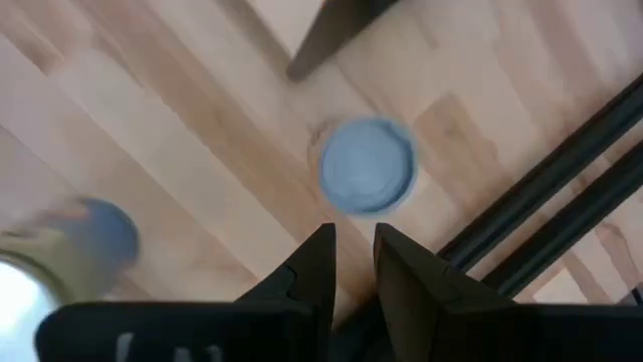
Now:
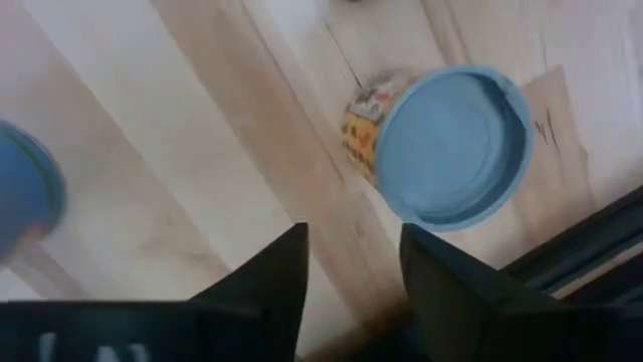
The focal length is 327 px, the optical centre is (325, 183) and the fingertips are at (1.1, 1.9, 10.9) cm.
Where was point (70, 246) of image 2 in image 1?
[146, 273]
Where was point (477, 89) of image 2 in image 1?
[379, 130]
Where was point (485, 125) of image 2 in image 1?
[390, 147]
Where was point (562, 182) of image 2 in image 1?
[479, 168]
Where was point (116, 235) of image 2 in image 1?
[174, 260]
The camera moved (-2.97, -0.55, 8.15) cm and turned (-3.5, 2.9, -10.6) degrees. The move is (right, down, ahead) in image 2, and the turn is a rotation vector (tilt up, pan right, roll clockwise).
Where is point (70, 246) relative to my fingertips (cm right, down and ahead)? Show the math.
Match in image 1: (146, 273)
Lens distortion: small
Without the rotation = (146, 273) rotated by (3.5, -2.9, 10.6) degrees = (114, 218)
Parallax in x = 114 - 70 = 44 px
Pixels from centre = 114 - 325 = -211 px
Depth = (focal length × move right - pixels from centre × move ahead) / parallax = (327 × (-2.97) - (-211) × 8.15) / 44 = (-971.19 - (-1719.65)) / 44 = 748.46 / 44 = 17.0 cm
Right of the camera ≈ -13.5 cm
Down from the camera ≈ 3.3 cm
From the fingertips = (right, down, depth) - fingertips = (-13.5, 3.3, 17.0) - (1.1, 1.9, 10.9) = (-14.6, 1.4, 6.1) cm
Between the fingers? no
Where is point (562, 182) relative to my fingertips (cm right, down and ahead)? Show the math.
Match in image 1: (479, 168)
Lens distortion: small
Without the rotation = (479, 168) rotated by (3.5, -2.9, 10.6) degrees = (462, 175)
Parallax in x = 462 - 562 = -100 px
Pixels from centre = 462 - 325 = 137 px
Depth = (focal length × move right - pixels from centre × move ahead) / parallax = (327 × (-2.97) - 137 × 8.15) / (-100) = (-971.19 - 1116.55) / (-100) = -2087.74 / (-100) = 20.9 cm
Right of the camera ≈ 15.4 cm
Down from the camera ≈ -0.1 cm
From the fingertips = (right, down, depth) - fingertips = (15.4, -0.1, 20.9) - (1.1, 1.9, 10.9) = (14.3, -2.0, 10.0) cm
Between the fingers? no
